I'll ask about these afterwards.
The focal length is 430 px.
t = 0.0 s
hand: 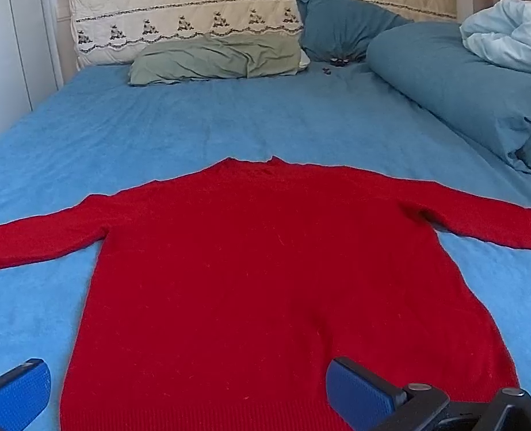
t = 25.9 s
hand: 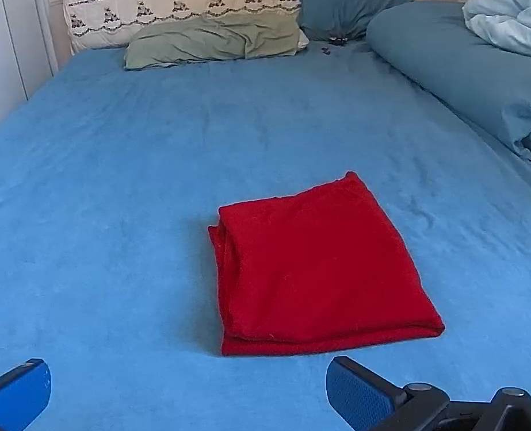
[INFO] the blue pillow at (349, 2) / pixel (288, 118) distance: 96.4 centimetres
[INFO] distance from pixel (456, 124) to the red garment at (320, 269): 60.7 centimetres
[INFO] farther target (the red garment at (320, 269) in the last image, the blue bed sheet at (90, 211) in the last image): The blue bed sheet
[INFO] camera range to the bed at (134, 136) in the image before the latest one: 95.8 centimetres
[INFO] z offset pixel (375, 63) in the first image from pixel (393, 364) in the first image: 100.2 centimetres
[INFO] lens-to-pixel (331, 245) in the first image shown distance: 54.3 centimetres
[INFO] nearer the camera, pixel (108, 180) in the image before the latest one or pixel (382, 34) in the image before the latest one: Pixel (108, 180) in the image before the latest one
